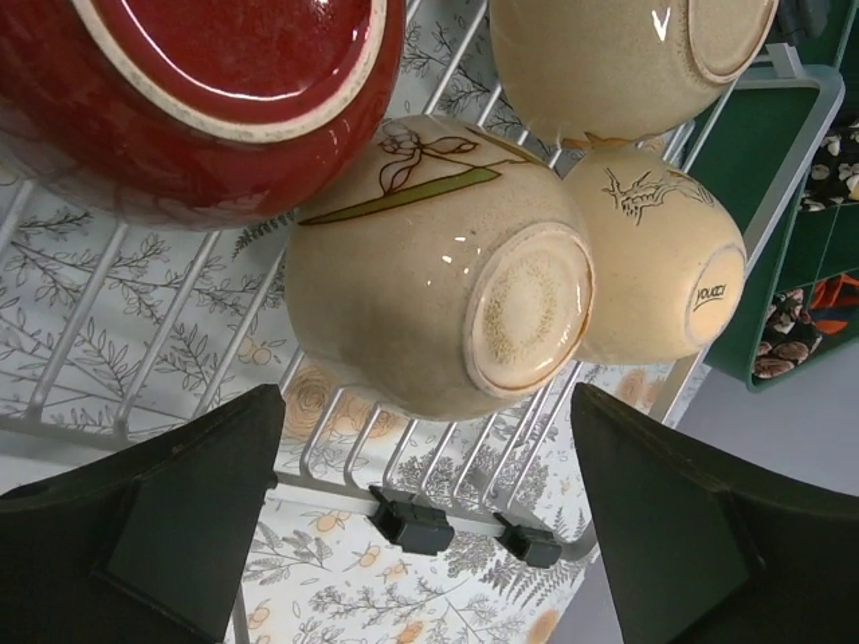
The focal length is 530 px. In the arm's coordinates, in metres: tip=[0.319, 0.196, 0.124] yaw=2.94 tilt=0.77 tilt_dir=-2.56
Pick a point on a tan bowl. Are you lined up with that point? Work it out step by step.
Tan bowl: pixel (597, 73)
Spot straight below the gripper: (393, 373)
Error right in the image ≈ 0.091 m
Error up in the image ≈ 0.090 m
Image right, in the arm's axes = (cos(yaw), sin(yaw)) = (cos(2.94), sin(2.94)) = (-0.980, 0.200)
Image up, in the arm's axes = (-sin(yaw), cos(yaw)) = (-0.200, -0.980)
Move = error right × image right + error up × image up = 0.091 × (-0.980, 0.200) + 0.090 × (-0.200, -0.980) = (-0.107, -0.070) m
Target = tip + move = (0.319, 0.196) + (-0.107, -0.070) = (0.212, 0.126) m
Distance to move = √((-0.107)² + (-0.070)²) = 0.128 m
Lined up (within 0.02 m)? 0.128 ≥ 0.02, so no
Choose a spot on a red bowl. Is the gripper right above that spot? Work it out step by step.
Red bowl: pixel (210, 114)
Spot straight below the gripper: (393, 373)
Error right in the image ≈ -0.048 m
Error up in the image ≈ 0.074 m
Image right, in the arm's axes = (cos(yaw), sin(yaw)) = (cos(2.94), sin(2.94)) = (-0.980, 0.200)
Image up, in the arm's axes = (-sin(yaw), cos(yaw)) = (-0.200, -0.980)
Move = error right × image right + error up × image up = -0.048 × (-0.980, 0.200) + 0.074 × (-0.200, -0.980) = (0.032, -0.082) m
Target = tip + move = (0.319, 0.196) + (0.032, -0.082) = (0.351, 0.114) m
Distance to move = √(0.032² + (-0.082)²) = 0.088 m
Lined up (within 0.02 m)? 0.088 ≥ 0.02, so no
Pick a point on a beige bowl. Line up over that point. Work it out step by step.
Beige bowl: pixel (439, 278)
Spot straight below the gripper: (393, 373)
Error right in the image ≈ 0.011 m
Error up in the image ≈ 0.031 m
Image right, in the arm's axes = (cos(yaw), sin(yaw)) = (cos(2.94), sin(2.94)) = (-0.980, 0.200)
Image up, in the arm's axes = (-sin(yaw), cos(yaw)) = (-0.200, -0.980)
Move = error right × image right + error up × image up = 0.011 × (-0.980, 0.200) + 0.031 × (-0.200, -0.980) = (-0.017, -0.028) m
Target = tip + move = (0.319, 0.196) + (-0.017, -0.028) = (0.302, 0.168) m
Distance to move = √((-0.017)² + (-0.028)²) = 0.033 m
Lined up already (within 0.02 m)? 0.033 ≥ 0.02, so no
